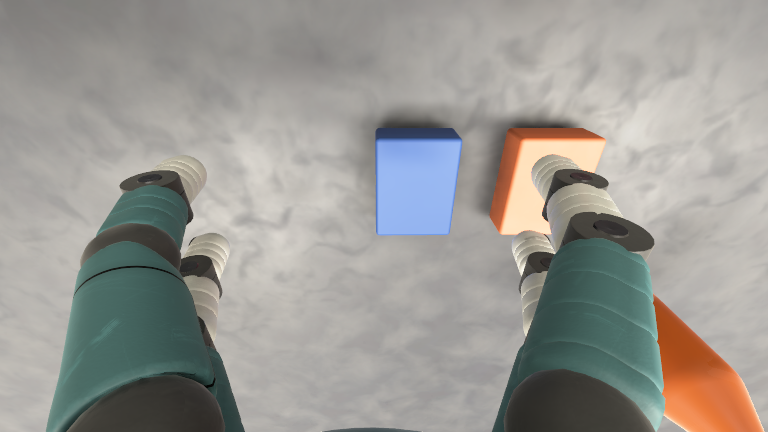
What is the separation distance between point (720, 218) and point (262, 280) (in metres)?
0.435

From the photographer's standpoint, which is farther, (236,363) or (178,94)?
(236,363)

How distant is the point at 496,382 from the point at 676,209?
285 mm

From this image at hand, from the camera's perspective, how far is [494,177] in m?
0.257

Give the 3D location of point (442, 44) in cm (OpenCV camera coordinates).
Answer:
(3.9, -11.4, 20.6)

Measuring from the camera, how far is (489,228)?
283 millimetres

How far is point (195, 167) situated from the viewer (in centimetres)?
11.8

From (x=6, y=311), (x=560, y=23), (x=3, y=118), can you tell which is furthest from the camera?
(x=6, y=311)

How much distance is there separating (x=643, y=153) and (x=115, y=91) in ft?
1.312

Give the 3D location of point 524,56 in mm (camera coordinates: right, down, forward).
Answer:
(96, -109, 211)

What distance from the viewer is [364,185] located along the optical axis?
0.847ft

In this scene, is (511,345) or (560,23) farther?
(511,345)

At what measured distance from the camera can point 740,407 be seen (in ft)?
0.670

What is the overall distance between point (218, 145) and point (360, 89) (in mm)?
118

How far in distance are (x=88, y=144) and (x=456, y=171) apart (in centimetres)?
27.8

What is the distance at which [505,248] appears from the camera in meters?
0.296

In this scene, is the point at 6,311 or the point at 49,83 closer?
the point at 49,83

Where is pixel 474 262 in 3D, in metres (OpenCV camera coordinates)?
(0.089, 0.046, 0.303)

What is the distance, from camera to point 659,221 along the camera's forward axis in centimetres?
28.4

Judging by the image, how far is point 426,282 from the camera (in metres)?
0.316

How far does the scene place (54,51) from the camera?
20.3 cm

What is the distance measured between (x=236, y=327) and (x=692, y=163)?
45.8cm

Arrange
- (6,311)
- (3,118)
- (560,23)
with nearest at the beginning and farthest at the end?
1. (560,23)
2. (3,118)
3. (6,311)
